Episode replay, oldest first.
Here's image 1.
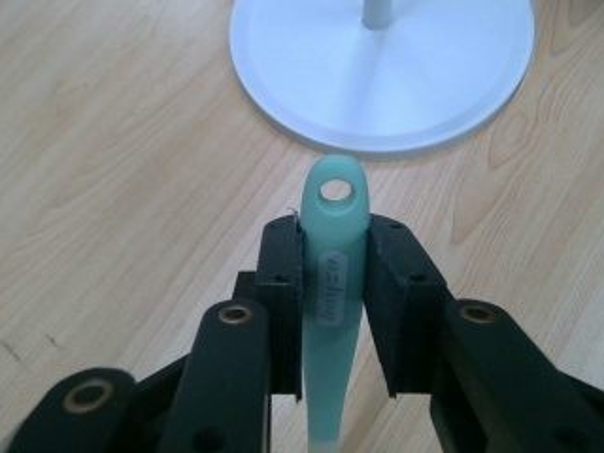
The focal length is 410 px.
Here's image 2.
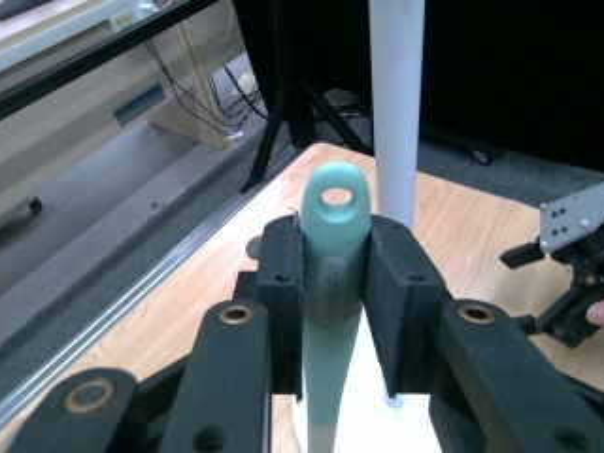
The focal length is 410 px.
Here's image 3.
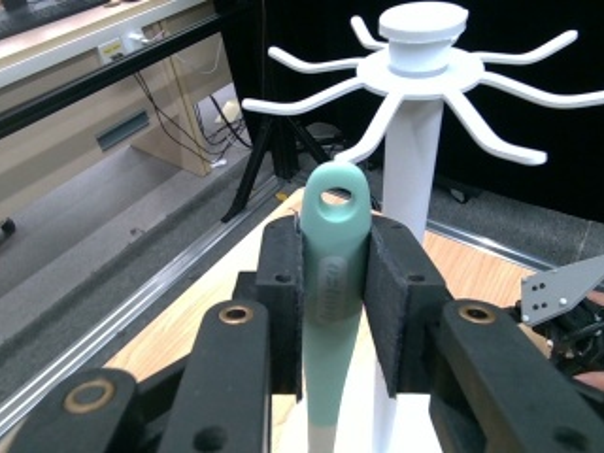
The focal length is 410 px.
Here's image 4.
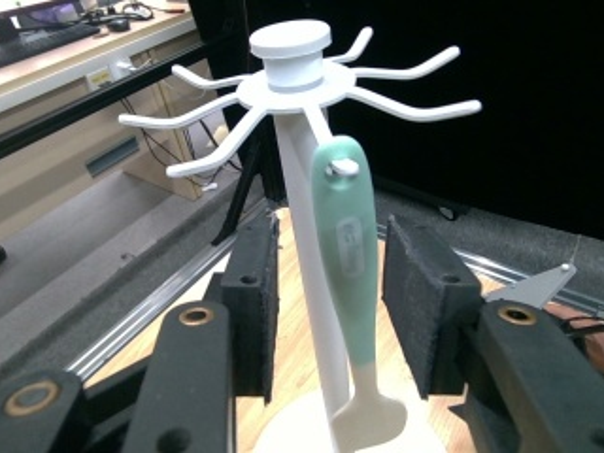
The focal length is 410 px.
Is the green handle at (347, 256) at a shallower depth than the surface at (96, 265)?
Yes.
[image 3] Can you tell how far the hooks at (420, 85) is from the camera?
0.121 metres.
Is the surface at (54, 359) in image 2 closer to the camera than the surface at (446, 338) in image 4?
No.
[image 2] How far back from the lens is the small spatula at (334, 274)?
0.107 metres.
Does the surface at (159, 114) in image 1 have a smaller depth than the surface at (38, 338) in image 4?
Yes.
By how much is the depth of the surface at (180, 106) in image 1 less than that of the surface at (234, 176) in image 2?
1.411 metres.
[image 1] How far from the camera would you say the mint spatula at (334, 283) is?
0.105 metres.
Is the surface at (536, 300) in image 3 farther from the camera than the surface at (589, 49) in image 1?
Yes.
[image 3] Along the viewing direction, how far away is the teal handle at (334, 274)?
0.107 metres.
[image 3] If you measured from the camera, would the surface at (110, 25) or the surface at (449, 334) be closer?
The surface at (449, 334).
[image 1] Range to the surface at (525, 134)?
0.263 metres.
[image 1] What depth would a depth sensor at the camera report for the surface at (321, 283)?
0.106 metres.
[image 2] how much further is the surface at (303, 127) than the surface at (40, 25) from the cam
0.580 metres.
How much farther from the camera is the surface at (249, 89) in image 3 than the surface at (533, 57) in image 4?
0.465 metres.
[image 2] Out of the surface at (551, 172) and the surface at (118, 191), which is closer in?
The surface at (551, 172).
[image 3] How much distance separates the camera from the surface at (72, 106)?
1.283 metres.
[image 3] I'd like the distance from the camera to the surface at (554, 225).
1.495 metres.
